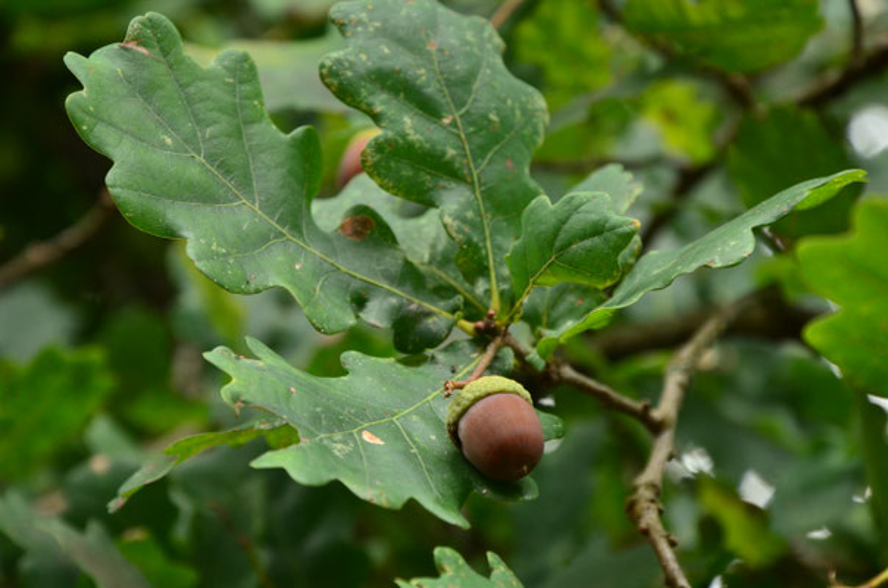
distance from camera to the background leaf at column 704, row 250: 0.305 metres
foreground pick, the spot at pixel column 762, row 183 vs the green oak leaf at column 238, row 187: the green oak leaf at column 238, row 187
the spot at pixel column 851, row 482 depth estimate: 0.462 metres
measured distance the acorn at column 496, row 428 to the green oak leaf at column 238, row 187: 0.075 metres
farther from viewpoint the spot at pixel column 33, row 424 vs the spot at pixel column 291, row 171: the spot at pixel column 33, row 424
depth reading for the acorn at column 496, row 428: 0.294 metres
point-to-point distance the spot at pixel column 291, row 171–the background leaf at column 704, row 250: 0.088 metres
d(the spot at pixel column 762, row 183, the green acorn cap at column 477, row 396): 0.145 metres
